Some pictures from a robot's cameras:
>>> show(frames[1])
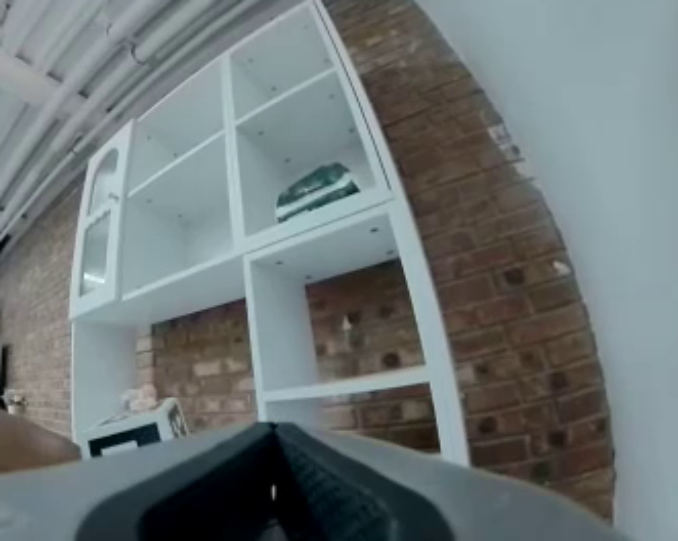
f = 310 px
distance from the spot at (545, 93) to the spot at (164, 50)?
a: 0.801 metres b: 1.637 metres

b

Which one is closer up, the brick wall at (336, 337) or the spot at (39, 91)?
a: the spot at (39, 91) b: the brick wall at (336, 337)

b

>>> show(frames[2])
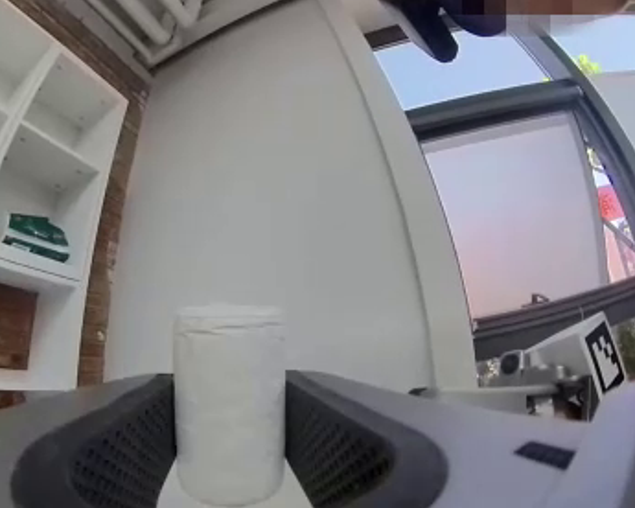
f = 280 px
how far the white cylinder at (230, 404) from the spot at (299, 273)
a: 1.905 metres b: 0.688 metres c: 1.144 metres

b

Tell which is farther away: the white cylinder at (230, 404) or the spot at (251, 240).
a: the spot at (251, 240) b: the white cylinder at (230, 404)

a

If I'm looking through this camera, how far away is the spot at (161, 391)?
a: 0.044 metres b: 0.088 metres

b

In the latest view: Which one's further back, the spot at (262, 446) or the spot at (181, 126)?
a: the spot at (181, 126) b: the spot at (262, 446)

a

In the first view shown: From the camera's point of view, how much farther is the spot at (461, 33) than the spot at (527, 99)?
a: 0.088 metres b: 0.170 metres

b

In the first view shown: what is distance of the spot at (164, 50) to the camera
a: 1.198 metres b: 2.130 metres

a

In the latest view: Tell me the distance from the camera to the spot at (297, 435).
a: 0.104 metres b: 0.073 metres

a

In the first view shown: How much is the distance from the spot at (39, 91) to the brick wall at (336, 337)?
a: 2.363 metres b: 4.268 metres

a

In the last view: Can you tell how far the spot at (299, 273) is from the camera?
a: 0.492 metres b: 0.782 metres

b

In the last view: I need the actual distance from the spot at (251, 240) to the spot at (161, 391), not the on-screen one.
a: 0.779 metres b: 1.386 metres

a

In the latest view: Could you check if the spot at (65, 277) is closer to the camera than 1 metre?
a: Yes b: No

a

